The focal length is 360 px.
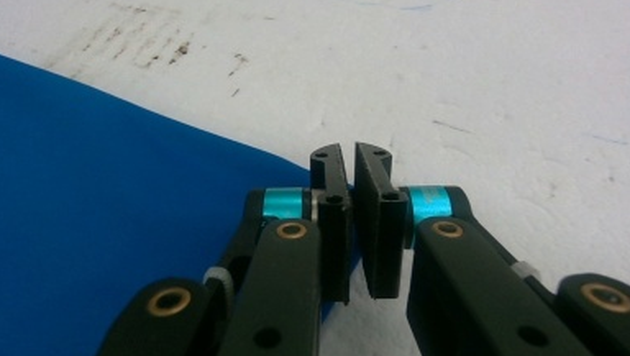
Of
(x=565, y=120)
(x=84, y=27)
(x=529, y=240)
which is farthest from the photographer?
(x=84, y=27)

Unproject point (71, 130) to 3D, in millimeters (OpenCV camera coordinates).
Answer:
(-103, -20, 149)

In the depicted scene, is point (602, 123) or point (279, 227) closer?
point (279, 227)

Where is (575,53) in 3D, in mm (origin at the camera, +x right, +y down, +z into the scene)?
(108, -52, 148)

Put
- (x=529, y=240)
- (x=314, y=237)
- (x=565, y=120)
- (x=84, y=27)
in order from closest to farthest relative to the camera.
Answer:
(x=314, y=237), (x=529, y=240), (x=565, y=120), (x=84, y=27)

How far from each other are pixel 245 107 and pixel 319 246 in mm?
99

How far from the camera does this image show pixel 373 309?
0.339ft

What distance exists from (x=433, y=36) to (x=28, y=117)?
18.5cm

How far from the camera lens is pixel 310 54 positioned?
163 millimetres

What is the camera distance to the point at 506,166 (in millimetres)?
124

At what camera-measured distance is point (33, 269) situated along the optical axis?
117 millimetres

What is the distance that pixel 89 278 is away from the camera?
4.47 inches

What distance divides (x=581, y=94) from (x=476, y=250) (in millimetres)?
112

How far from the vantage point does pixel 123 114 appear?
0.151 meters

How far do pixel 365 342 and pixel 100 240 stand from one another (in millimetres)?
92

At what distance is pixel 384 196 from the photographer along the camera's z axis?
0.268 feet

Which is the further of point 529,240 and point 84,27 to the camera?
point 84,27

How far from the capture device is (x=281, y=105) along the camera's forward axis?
0.149 m

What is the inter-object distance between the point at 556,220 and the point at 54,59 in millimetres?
234

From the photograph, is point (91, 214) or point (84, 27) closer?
point (91, 214)

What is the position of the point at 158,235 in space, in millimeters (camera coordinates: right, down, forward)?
(-53, 19, 119)

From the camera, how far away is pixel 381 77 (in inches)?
5.98

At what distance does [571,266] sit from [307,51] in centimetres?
13.0
